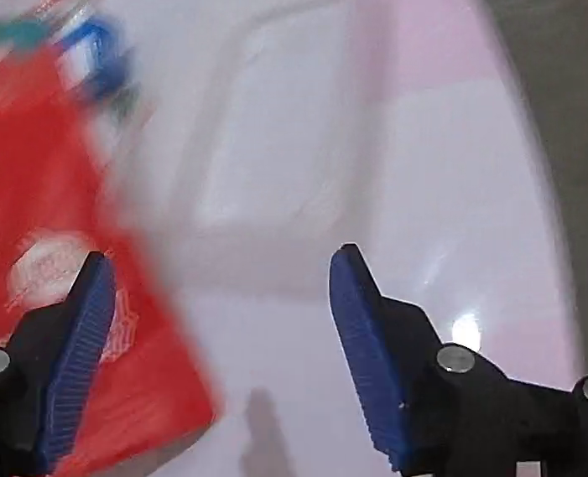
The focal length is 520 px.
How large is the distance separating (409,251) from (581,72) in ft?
2.13

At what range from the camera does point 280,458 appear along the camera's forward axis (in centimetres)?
17.5

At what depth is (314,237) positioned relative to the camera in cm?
20.6

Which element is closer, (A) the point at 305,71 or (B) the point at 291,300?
(B) the point at 291,300

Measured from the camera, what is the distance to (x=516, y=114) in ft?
0.61

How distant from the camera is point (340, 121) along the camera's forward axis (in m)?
0.22

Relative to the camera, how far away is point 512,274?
0.546ft

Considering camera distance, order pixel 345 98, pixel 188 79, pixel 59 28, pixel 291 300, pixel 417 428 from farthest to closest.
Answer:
pixel 59 28 > pixel 188 79 > pixel 345 98 > pixel 291 300 > pixel 417 428

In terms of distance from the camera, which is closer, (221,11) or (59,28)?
(221,11)

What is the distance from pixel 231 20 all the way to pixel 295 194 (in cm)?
13.4

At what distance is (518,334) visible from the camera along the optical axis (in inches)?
6.24

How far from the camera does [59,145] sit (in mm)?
200

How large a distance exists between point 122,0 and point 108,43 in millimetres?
97

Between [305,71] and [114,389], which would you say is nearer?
[114,389]

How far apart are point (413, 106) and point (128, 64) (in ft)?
0.67

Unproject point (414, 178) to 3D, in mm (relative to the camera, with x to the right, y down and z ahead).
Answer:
(47, -22, 196)

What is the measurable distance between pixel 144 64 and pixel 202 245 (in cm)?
15.0

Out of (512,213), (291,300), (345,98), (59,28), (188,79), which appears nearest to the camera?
(512,213)

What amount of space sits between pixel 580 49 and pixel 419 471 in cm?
78.5

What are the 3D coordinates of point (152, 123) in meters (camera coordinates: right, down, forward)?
(-0.080, -0.064, 0.279)

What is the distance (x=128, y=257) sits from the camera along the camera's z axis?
20.3 cm

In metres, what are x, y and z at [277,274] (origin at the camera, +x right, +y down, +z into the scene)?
(-0.006, 0.014, 0.207)

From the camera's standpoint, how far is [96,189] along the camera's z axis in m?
0.20
